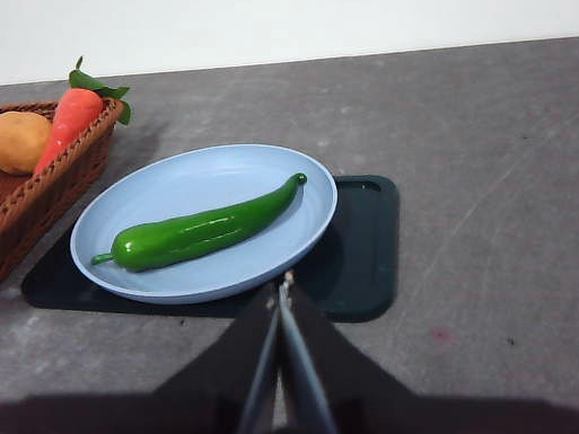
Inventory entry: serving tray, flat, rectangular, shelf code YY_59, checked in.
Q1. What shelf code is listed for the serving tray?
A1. YY_59

Q2. What depth does the camera see the yellow-orange rounded fruit at x=15, y=141 at?
A2. 474 mm

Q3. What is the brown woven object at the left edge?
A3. A basket

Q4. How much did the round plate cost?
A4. Can't tell from the photo

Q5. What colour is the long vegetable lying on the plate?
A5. The vegetable on the plate is green.

